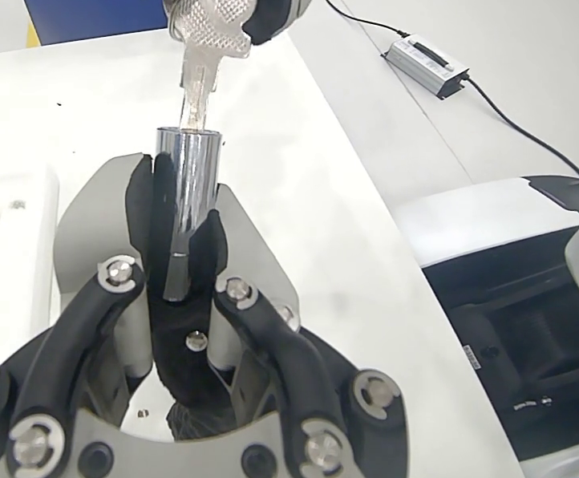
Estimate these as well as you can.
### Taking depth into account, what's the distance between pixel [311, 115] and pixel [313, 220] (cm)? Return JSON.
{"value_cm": 15.9}

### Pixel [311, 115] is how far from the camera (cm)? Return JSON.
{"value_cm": 51.4}

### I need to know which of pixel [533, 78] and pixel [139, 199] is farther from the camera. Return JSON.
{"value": "pixel [533, 78]"}

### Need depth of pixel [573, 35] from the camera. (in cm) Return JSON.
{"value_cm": 186.0}

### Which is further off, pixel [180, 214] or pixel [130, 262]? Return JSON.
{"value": "pixel [180, 214]"}

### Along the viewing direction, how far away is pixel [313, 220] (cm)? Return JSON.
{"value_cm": 44.0}

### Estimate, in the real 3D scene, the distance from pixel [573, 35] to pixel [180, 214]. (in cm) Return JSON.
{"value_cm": 233.9}

